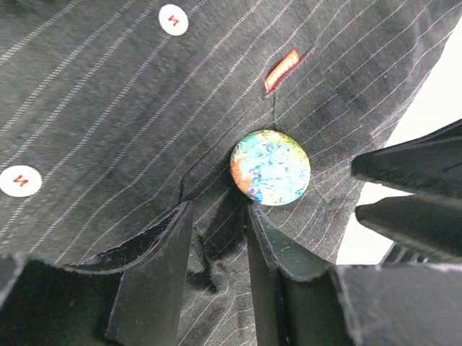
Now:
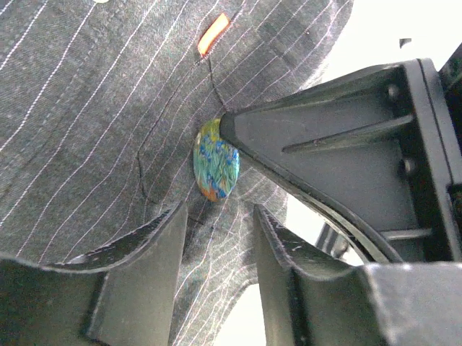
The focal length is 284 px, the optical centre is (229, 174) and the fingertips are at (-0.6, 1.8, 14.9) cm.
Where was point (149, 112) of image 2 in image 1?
[204, 141]
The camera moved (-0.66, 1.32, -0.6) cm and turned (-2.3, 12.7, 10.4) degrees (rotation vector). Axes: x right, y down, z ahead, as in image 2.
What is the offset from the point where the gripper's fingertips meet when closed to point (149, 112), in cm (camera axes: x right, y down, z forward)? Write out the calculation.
In image 1: (204, 141)
Lens distortion: small
Corrected for the turn = (204, 141) rotated by (2.3, -12.7, -10.4) degrees = (131, 139)
Disparity in y = 139 - 112 = 27 px
Pixels from centre = 139 - 174 = -35 px
Depth = (focal length × move down - pixels from centre × move ahead) / disparity = (284 × 1.32 - (-35) × (-0.6)) / 27 = (374.88 - 21) / 27 = 353.88 / 27 = 13.1 cm
Right of the camera = (x - centre x) × depth / focal length = (149 - 229) × 13.1 / 284 = -3.7 cm
Down from the camera = (y - centre y) × depth / focal length = (112 - 174) × 13.1 / 284 = -2.9 cm
From the fingertips = (right, down, depth) - fingertips = (-3.7, -2.9, 13.1) - (-0.6, 1.8, 14.9) = (-3.1, -4.7, -1.8) cm
If I closed now, would that point be between the fingertips? no
